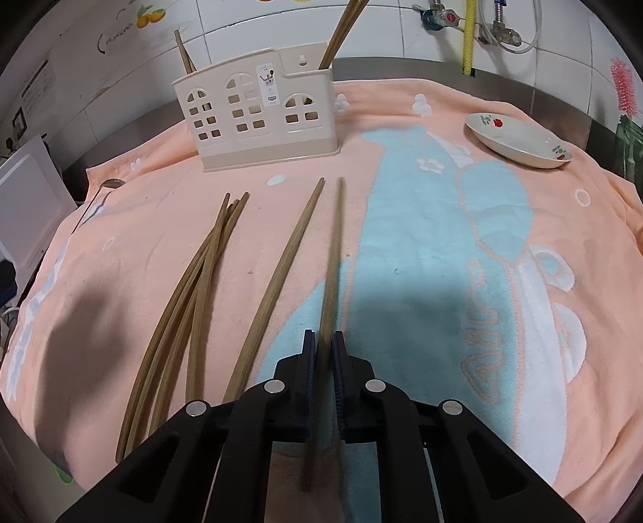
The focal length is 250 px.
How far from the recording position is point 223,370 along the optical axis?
123 mm

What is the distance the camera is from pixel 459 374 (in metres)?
0.10

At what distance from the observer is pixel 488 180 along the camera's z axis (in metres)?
0.22

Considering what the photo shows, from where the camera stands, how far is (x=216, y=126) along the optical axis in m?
0.26

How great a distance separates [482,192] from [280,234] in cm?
19.7

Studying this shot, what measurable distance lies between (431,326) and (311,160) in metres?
0.23

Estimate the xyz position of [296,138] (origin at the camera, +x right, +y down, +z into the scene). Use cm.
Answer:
(-2.9, -14.4, 27.0)

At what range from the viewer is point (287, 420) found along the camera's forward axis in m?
0.07

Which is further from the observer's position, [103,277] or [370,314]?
[103,277]

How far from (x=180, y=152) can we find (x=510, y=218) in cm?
48.4

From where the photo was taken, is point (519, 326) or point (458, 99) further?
point (458, 99)

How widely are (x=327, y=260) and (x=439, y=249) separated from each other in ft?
0.26

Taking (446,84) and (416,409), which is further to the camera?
(446,84)

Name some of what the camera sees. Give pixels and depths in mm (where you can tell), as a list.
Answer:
- beige utensil holder [255, 115]: 248 mm
- small white dish [520, 140]

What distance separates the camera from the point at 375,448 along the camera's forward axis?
88 millimetres

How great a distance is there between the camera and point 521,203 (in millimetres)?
189

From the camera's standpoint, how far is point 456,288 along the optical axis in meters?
0.14

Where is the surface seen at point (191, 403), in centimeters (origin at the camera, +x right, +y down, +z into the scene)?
(-4.2, 4.5, 6.3)
